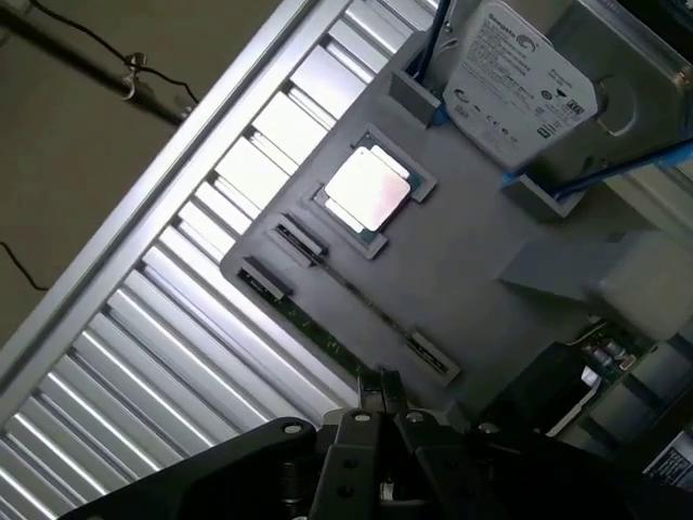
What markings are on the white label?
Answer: It has printed text, small symbols and a Seagate logo.
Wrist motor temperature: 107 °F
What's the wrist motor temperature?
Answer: 107 °F
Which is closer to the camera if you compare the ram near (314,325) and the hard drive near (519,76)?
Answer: The hard drive.
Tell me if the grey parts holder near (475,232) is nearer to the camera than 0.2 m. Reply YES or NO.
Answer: NO.
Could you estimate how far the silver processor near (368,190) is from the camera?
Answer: 0.261 m.
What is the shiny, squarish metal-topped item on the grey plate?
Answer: A computer processor
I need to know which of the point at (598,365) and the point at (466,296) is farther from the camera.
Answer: The point at (466,296).
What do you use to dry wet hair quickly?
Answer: A hair dryer
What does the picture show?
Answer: A robot gripper is over a grey holder with computer parts on it, beside a ribbed metallic surface.
